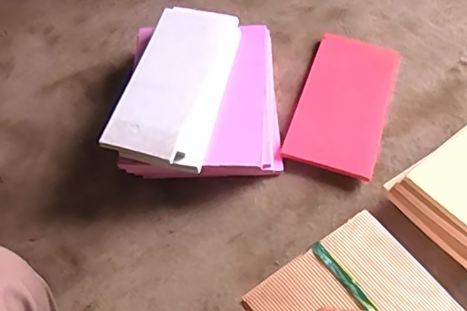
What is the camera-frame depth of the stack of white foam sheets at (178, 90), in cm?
76.2
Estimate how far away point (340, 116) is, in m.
0.828
